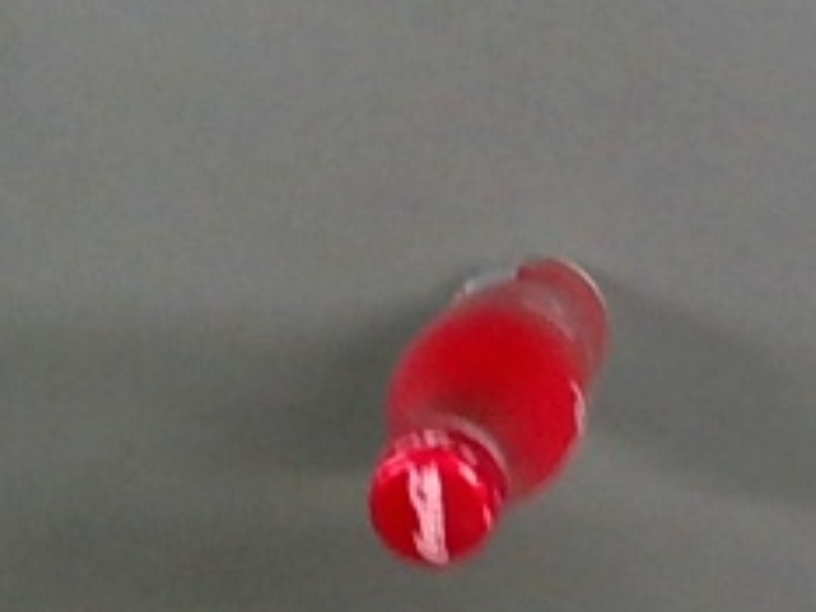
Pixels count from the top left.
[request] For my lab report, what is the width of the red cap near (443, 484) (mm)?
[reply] 27 mm
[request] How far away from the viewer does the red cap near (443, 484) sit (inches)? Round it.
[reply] 11 in
